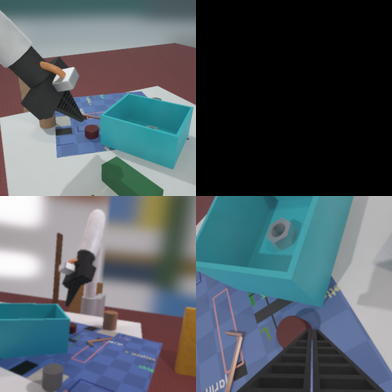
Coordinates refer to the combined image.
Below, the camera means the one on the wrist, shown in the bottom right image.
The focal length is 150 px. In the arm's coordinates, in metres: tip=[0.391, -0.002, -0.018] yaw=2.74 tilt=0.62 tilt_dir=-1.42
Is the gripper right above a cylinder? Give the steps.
Cylinder: pixel (291, 329)
Going straight down, the gripper lands at: (333, 340)
Offset right in the picture ≈ -0.043 m
Offset up in the picture ≈ 0.011 m
Picture right, in the arm's axes = (cos(yaw), sin(yaw)) = (cos(2.74), sin(2.74)) = (-0.920, 0.391)
Picture up, in the arm's axes = (-sin(yaw), cos(yaw)) = (-0.391, -0.920)
Move = offset right · picture right + offset up · picture up = -0.043 · (-0.920, 0.391) + 0.011 · (-0.391, -0.920) = (0.035, -0.027) m
Target = tip + move = (0.391, -0.002) + (0.035, -0.027) = (0.426, -0.029) m
Distance to move = √(0.035² + (-0.027)²) = 0.044 m
Lined up (within 0.02 m)? 0.044 ≥ 0.02, so no
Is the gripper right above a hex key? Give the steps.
Hex key: pixel (234, 360)
Going straight down, the gripper lands at: (333, 340)
Offset right in the picture ≈ -0.140 m
Offset up in the picture ≈ -0.027 m
Picture right, in the arm's axes = (cos(yaw), sin(yaw)) = (cos(2.74), sin(2.74)) = (-0.920, 0.391)
Picture up, in the arm's axes = (-sin(yaw), cos(yaw)) = (-0.391, -0.920)
Move = offset right · picture right + offset up · picture up = -0.140 · (-0.920, 0.391) + (-0.027) · (-0.391, -0.920) = (0.139, -0.030) m
Target = tip + move = (0.391, -0.002) + (0.139, -0.030) = (0.530, -0.032) m
Distance to move = √(0.139² + (-0.030)²) = 0.142 m
Lined up (within 0.02 m)? 0.142 ≥ 0.02, so no
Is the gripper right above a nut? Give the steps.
Nut: pixel (285, 238)
Going straight down, the gripper lands at: (333, 340)
Offset right in the picture ≈ -0.062 m
Offset up in the picture ≈ 0.144 m
Picture right, in the arm's axes = (cos(yaw), sin(yaw)) = (cos(2.74), sin(2.74)) = (-0.920, 0.391)
Picture up, in the arm's axes = (-sin(yaw), cos(yaw)) = (-0.391, -0.920)
Move = offset right · picture right + offset up · picture up = -0.062 · (-0.920, 0.391) + 0.144 · (-0.391, -0.920) = (0.001, -0.157) m
Target = tip + move = (0.391, -0.002) + (0.001, -0.157) = (0.392, -0.159) m
Distance to move = √(0.001² + (-0.157)²) = 0.157 m
Lined up (within 0.02 m)? 0.157 ≥ 0.02, so no
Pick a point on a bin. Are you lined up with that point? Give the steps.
Bin: pixel (248, 245)
Going straight down, the gripper lands at: (333, 340)
Offset right in the picture ≈ -0.136 m
Offset up in the picture ≈ 0.156 m
Picture right, in the arm's axes = (cos(yaw), sin(yaw)) = (cos(2.74), sin(2.74)) = (-0.920, 0.391)
Picture up, in the arm's axes = (-sin(yaw), cos(yaw)) = (-0.391, -0.920)
Move = offset right · picture right + offset up · picture up = -0.136 · (-0.920, 0.391) + 0.156 · (-0.391, -0.920) = (0.064, -0.197) m
Target = tip + move = (0.391, -0.002) + (0.064, -0.197) = (0.455, -0.199) m
Distance to move = √(0.064² + (-0.197)²) = 0.207 m
Lined up (within 0.02 m)? 0.207 ≥ 0.02, so no
